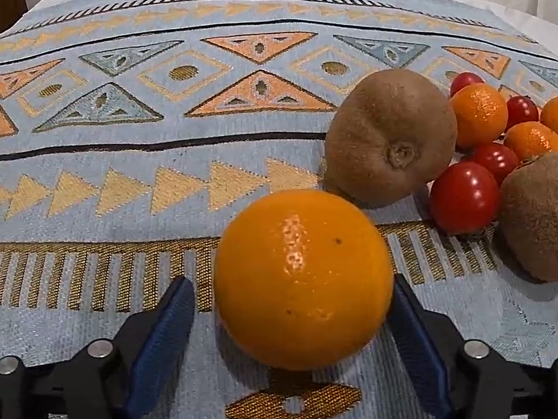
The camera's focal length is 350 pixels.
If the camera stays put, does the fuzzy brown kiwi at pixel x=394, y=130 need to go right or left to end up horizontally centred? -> left
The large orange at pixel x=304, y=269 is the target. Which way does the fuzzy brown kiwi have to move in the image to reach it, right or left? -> left
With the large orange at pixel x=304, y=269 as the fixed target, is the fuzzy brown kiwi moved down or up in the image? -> down
